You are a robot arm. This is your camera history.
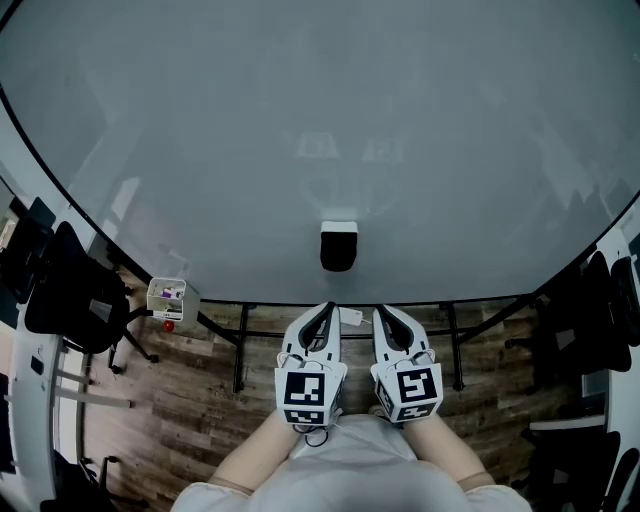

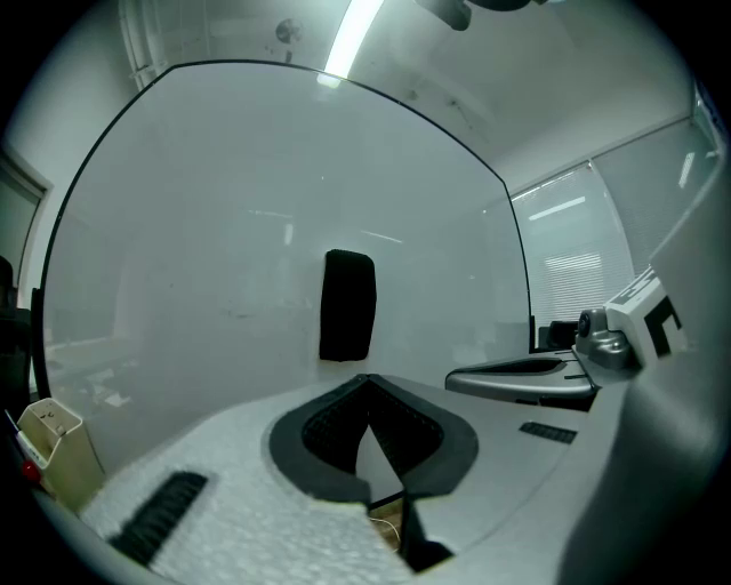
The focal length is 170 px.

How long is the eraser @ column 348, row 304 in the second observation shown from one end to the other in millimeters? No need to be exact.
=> Approx. 120 mm
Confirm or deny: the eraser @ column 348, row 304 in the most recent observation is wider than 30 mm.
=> Yep
